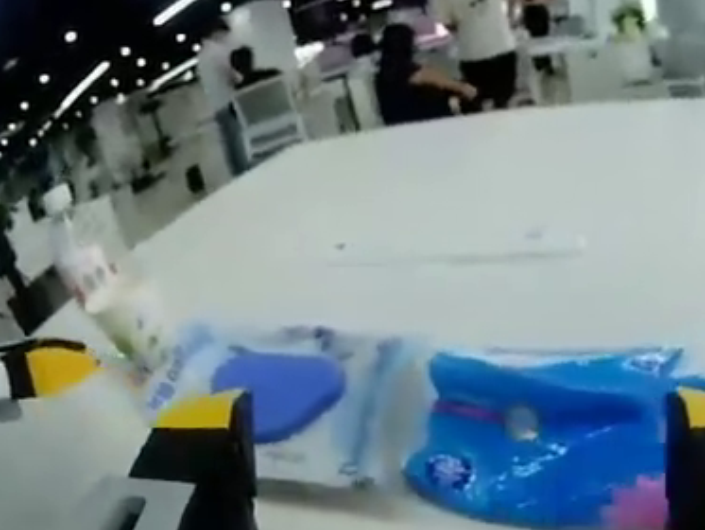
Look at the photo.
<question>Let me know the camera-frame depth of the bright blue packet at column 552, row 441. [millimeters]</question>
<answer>The camera is 147 millimeters from the bright blue packet at column 552, row 441.</answer>
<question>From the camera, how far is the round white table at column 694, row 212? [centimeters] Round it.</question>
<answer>It's 26 centimeters away.</answer>
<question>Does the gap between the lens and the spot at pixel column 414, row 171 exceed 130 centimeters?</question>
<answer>no</answer>
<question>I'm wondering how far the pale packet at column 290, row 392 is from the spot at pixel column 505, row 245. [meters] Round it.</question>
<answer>Best guess: 0.21 meters.</answer>
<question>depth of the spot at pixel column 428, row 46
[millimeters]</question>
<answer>I'd say 2604 millimeters.</answer>
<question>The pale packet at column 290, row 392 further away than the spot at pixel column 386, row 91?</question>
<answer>no</answer>
